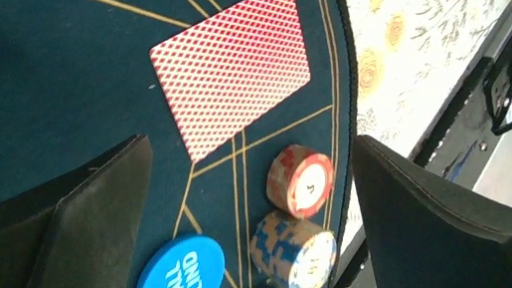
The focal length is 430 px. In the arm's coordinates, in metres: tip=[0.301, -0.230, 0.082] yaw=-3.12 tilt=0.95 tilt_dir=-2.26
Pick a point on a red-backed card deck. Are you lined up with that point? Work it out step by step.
Red-backed card deck: pixel (232, 68)
Going straight down, the gripper lands at: (164, 105)
Offset right in the picture ≈ 0.038 m
Offset up in the picture ≈ 0.013 m
Picture right, in the arm's axes = (cos(yaw), sin(yaw)) = (cos(-3.12), sin(-3.12)) = (-1.000, -0.022)
Picture up, in the arm's axes = (-sin(yaw), cos(yaw)) = (0.022, -1.000)
Move = offset right * picture right + offset up * picture up = 0.038 * (-1.000, -0.022) + 0.013 * (0.022, -1.000) = (-0.038, -0.014) m
Goal = tip + move = (0.301, -0.230) + (-0.038, -0.014) = (0.263, -0.244) m
Distance to move = sqrt((-0.038)^2 + (-0.014)^2) = 0.040 m
Lined up (within 0.02 m)? 0.040 >= 0.02, so no
